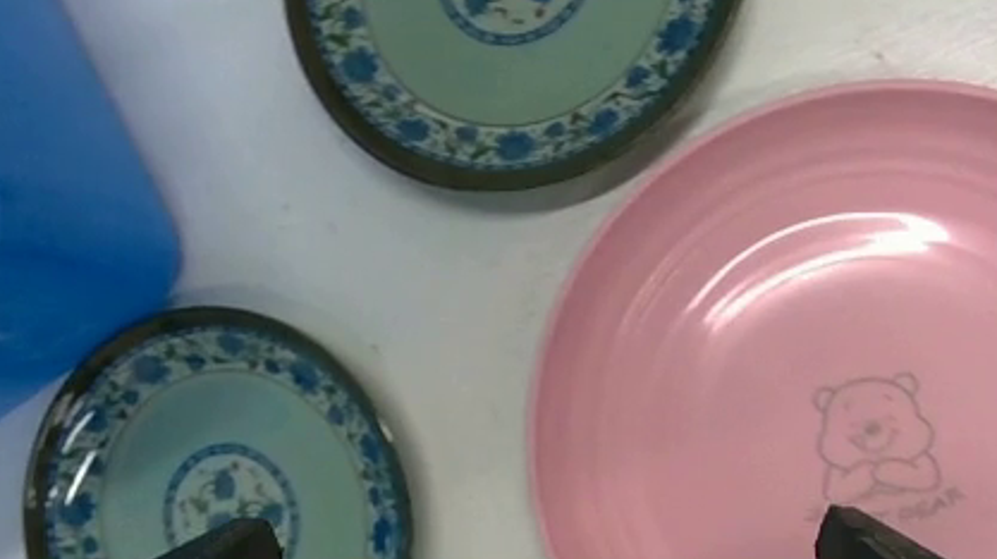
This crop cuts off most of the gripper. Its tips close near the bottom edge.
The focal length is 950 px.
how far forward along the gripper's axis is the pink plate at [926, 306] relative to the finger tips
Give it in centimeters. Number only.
11.9
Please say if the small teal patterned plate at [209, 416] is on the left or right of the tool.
left
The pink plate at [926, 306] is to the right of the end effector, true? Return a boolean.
true
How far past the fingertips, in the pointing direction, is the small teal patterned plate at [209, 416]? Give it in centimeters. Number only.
12.9
